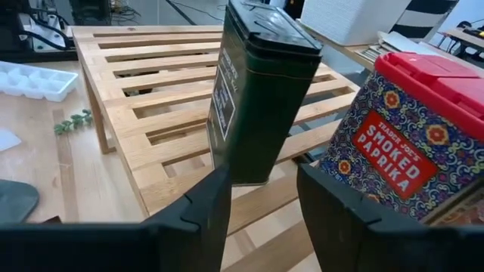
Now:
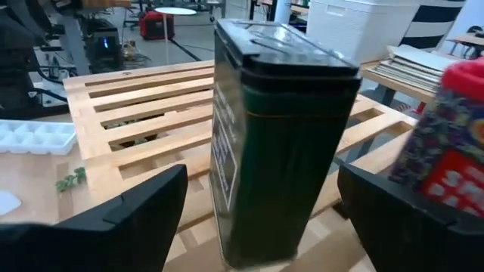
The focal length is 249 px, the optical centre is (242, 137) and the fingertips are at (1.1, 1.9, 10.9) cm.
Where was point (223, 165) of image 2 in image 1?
[223, 110]
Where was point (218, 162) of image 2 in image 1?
[218, 108]
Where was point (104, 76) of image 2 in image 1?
[110, 29]
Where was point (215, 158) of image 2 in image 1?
[216, 106]
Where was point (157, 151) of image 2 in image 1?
[162, 100]
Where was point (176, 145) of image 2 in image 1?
[178, 97]
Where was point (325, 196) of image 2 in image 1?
[288, 149]
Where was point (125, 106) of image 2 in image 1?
[132, 59]
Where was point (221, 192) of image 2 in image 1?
[218, 131]
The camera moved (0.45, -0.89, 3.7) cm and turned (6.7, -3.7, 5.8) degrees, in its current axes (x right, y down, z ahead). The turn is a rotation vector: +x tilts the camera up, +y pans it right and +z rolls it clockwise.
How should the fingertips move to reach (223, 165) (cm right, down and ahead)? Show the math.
Same point in image 1: (223, 110)
Lens distortion: small
With the camera's turn undone = (223, 110) rotated by (-6.7, 3.7, -5.8) degrees = (238, 140)
Parallax in y = 140 - 165 = -25 px
Pixels from centre = 140 - 137 = 3 px
Depth = (focal length * move down - pixels from centre * move ahead) / parallax = (249 * (-0.89) - 3 * 3.7) / (-25) = (-221.61 - 11.1) / (-25) = -232.71 / (-25) = 9.3 cm
Right of the camera = (x - centre x) * depth / focal length = (223 - 242) * 9.3 / 249 = -0.7 cm
Down from the camera = (y - centre y) * depth / focal length = (165 - 137) * 9.3 / 249 = 1.0 cm
From the fingertips = (right, down, depth) - fingertips = (-0.7, 1.0, 9.3) - (1.1, 1.9, 10.9) = (-1.8, -0.9, -1.6) cm
Between the fingers? maybe
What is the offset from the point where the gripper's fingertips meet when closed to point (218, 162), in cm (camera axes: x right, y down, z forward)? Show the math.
Same point in image 1: (218, 108)
Lens distortion: small
With the camera's turn undone = (218, 108) rotated by (-6.7, 3.7, -5.8) degrees = (233, 139)
Parallax in y = 139 - 162 = -23 px
Pixels from centre = 139 - 137 = 2 px
Depth = (focal length * move down - pixels from centre * move ahead) / parallax = (249 * (-0.89) - 2 * 3.7) / (-23) = (-221.61 - 7.4) / (-23) = -229.01 / (-23) = 10.0 cm
Right of the camera = (x - centre x) * depth / focal length = (218 - 242) * 10.0 / 249 = -1.0 cm
Down from the camera = (y - centre y) * depth / focal length = (162 - 137) * 10.0 / 249 = 1.0 cm
From the fingertips = (right, down, depth) - fingertips = (-1.0, 1.0, 10.0) - (1.1, 1.9, 10.9) = (-2.1, -0.9, -0.9) cm
Between the fingers? maybe
